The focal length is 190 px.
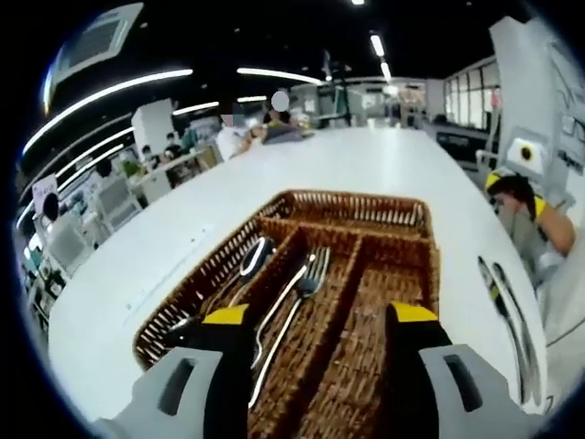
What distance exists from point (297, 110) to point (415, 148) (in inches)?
194.40

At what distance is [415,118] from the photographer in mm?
3740

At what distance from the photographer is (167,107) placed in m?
2.87

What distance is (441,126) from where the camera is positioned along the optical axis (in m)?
1.89

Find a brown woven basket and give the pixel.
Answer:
[361,203]

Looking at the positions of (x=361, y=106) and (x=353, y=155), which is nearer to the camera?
(x=353, y=155)

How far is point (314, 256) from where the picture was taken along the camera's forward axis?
251 mm

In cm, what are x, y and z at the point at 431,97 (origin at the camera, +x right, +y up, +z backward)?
(349.7, 326.0, -335.4)

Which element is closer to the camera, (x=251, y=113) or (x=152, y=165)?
(x=152, y=165)

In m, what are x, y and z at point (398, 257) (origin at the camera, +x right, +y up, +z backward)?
(0.126, -0.045, -0.205)

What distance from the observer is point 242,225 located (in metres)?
0.28

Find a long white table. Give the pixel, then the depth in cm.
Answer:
[384,173], 48.9 cm

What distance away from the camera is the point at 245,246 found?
0.936 ft

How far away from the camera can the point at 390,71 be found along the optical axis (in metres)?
3.46

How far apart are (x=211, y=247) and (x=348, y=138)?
99.9 centimetres

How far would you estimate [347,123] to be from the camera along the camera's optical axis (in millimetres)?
1628

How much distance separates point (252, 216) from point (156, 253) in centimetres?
26.8

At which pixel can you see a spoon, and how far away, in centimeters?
[253, 259], 24.0 centimeters

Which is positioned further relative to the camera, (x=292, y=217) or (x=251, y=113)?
(x=251, y=113)

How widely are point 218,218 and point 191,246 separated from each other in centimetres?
10.4
